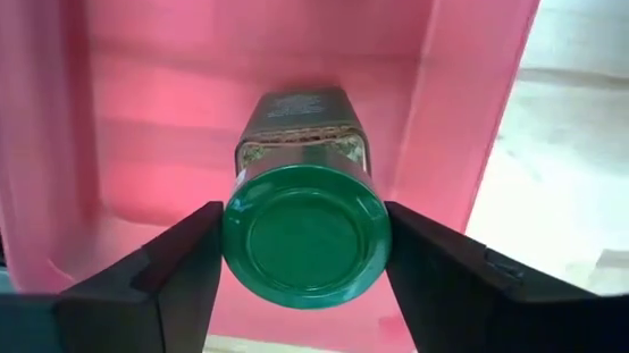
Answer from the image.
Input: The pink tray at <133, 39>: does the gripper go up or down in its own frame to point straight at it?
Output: up
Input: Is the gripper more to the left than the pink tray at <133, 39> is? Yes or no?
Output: no
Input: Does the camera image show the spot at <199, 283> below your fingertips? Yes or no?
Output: yes
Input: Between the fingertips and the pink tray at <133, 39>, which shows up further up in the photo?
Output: the pink tray at <133, 39>
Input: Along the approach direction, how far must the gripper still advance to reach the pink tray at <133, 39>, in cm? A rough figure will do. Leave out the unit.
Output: 10
